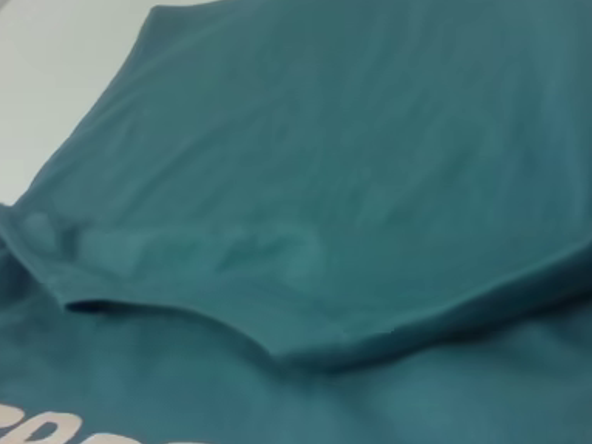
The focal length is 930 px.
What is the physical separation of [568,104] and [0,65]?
0.647m

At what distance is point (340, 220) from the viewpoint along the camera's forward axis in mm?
413

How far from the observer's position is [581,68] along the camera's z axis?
1.288ft

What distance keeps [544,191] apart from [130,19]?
1.644 feet

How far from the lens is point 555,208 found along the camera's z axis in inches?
13.89

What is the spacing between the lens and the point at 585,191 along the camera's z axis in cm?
35.0

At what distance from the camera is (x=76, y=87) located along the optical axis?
0.739 m

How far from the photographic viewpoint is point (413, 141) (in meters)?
0.423

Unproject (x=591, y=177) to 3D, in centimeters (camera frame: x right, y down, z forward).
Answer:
(11.1, -1.7, 35.2)

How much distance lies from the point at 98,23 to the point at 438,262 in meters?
0.540

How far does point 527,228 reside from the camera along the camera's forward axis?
13.92 inches

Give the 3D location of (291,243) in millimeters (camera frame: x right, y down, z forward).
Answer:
(-2, 10, 420)

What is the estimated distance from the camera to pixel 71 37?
82.9 centimetres

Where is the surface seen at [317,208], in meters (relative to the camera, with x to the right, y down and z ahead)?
(0.010, -0.006, 0.428)

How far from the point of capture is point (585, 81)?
38.7cm
